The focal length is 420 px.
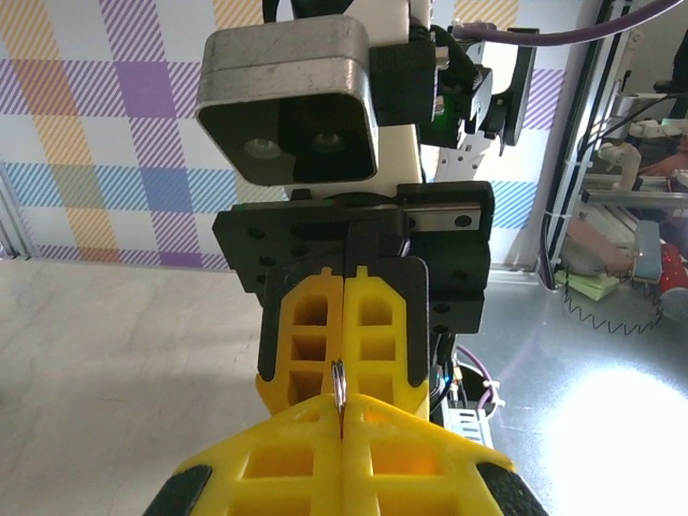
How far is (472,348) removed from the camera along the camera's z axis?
59.4 centimetres

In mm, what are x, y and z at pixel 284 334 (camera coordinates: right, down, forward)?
(-16, 23, 129)

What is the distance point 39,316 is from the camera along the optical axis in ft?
2.135

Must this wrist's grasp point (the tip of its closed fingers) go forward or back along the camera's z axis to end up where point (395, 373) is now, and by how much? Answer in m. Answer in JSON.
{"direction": "forward", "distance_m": 0.026}

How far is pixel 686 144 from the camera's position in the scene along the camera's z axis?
1013mm

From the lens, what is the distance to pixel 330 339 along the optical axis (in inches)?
4.96

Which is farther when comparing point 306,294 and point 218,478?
point 306,294

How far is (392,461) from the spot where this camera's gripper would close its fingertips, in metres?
0.021

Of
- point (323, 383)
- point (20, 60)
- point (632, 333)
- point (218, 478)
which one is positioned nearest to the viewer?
point (218, 478)

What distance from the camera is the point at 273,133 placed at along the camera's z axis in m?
0.105

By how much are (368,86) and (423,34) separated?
0.027 metres

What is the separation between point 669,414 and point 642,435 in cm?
5.9

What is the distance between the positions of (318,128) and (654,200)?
4.043 feet

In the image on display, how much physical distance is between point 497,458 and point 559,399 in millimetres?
535

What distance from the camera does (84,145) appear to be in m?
0.754

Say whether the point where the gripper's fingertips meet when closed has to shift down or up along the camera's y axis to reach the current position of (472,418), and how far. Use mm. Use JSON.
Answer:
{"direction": "down", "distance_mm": 153}

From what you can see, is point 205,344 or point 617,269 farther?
point 617,269

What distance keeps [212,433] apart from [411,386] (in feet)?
1.398

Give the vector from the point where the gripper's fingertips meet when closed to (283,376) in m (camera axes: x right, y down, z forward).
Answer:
(-0.017, -0.001, 0.031)

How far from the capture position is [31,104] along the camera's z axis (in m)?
0.724

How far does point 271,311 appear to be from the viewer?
133 millimetres

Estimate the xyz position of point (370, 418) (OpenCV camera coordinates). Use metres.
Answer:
(0.006, 0.031, 0.081)

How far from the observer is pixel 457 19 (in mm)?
598

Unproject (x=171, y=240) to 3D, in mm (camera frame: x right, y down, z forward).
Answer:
(-331, -39, 838)

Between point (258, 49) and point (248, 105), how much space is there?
1.4 cm

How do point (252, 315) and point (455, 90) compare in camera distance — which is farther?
point (252, 315)

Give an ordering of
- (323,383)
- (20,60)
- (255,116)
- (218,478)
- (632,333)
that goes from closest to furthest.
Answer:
(218,478)
(255,116)
(323,383)
(632,333)
(20,60)
